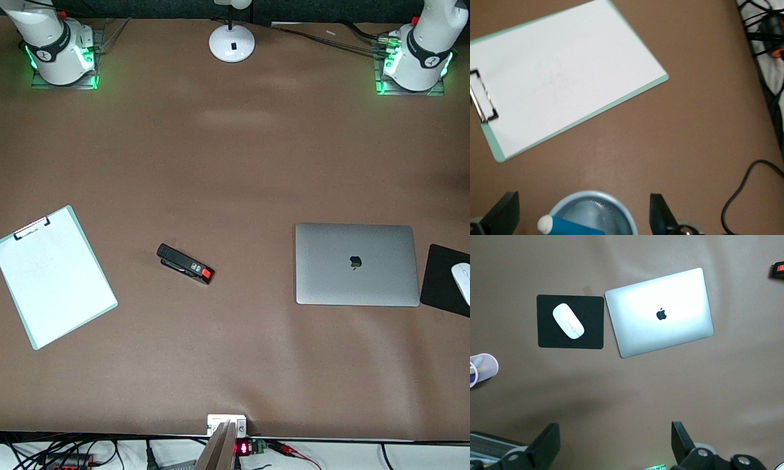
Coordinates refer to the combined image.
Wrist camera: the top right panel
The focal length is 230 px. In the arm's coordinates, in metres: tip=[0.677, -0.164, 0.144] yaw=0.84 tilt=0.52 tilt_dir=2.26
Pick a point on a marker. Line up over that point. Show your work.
Marker: pixel (578, 230)
Going straight down, the gripper lands at: (584, 202)
Error right in the image ≈ -0.006 m
Error up in the image ≈ -0.025 m
Image right, in the arm's axes = (cos(yaw), sin(yaw)) = (cos(0.84), sin(0.84)) = (0.667, 0.745)
Image up, in the arm's axes = (-sin(yaw), cos(yaw)) = (-0.745, 0.667)
Move = error right × image right + error up × image up = -0.006 × (0.667, 0.745) + (-0.025) × (-0.745, 0.667) = (0.015, -0.021) m
Target = tip + move = (0.677, -0.164) + (0.015, -0.021) = (0.692, -0.185) m
Length of the move = √(0.015² + (-0.021)²) = 0.026 m
Already lined up (within 0.02 m)? 0.026 ≥ 0.02, so no
